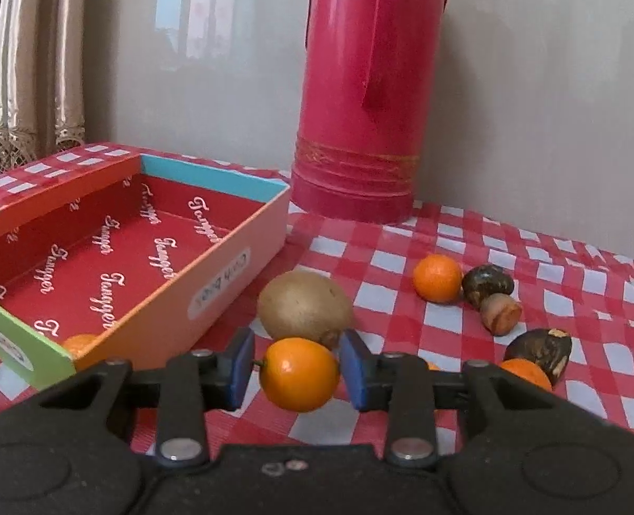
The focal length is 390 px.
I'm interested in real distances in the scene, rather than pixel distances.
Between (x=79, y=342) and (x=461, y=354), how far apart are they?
0.772 feet

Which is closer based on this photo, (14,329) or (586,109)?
(14,329)

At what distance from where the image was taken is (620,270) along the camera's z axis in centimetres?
40.7

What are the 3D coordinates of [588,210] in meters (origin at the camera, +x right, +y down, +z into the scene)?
(0.398, -0.064, 0.469)

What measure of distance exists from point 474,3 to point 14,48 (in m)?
0.75

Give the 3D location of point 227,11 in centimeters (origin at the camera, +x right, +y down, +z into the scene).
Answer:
(-13.4, -38.1, 50.9)

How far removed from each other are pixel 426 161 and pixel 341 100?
199mm

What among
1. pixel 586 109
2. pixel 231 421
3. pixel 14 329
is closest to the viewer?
pixel 14 329

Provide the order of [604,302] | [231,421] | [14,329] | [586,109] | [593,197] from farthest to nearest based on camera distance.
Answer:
[593,197] → [586,109] → [604,302] → [231,421] → [14,329]

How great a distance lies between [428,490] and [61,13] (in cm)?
81.1

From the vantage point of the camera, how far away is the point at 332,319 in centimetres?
22.2

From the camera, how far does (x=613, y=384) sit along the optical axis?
0.743 feet

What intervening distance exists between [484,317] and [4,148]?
81.4cm

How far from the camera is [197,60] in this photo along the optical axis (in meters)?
0.56

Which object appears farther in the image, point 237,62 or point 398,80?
point 237,62

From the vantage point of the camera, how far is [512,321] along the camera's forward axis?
26.8 cm

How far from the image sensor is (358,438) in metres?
0.19

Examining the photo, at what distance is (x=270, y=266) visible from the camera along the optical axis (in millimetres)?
325

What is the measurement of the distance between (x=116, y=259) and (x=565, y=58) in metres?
0.58

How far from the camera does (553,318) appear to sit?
0.991ft

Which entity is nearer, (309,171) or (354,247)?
(354,247)

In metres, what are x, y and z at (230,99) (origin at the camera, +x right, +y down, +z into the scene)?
(-0.134, -0.249, 0.570)

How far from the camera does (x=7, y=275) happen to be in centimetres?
23.4
